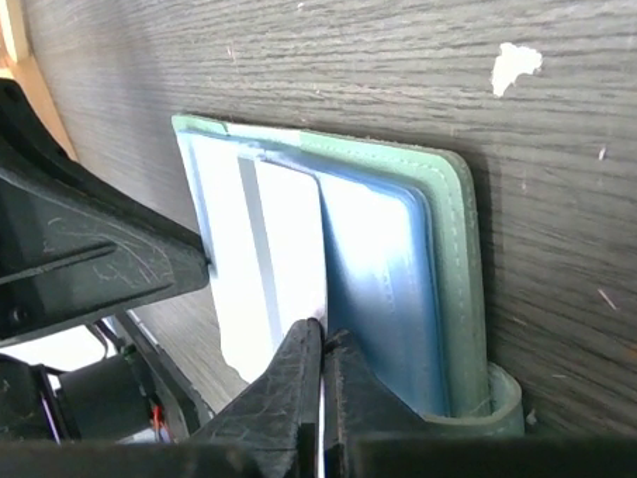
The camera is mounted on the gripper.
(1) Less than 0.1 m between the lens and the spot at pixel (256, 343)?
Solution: No
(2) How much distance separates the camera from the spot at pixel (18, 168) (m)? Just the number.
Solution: 0.216
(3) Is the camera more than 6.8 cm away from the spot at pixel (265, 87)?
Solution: Yes
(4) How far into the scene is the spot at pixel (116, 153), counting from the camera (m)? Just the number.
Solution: 0.361
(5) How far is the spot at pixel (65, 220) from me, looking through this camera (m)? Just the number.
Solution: 0.219
